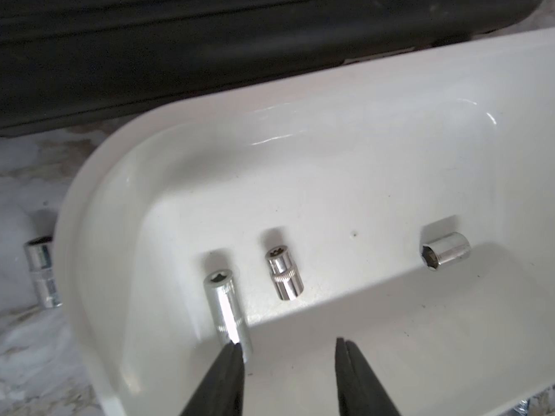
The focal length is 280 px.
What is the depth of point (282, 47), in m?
0.09
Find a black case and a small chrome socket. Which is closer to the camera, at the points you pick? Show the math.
Black case: pixel (50, 33), depth ≈ 7.3 cm
Small chrome socket: pixel (286, 278), depth ≈ 16.7 cm
Comparison: 7.3 < 16.7
Closer: black case
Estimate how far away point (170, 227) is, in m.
0.14
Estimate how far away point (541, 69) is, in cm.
13.2
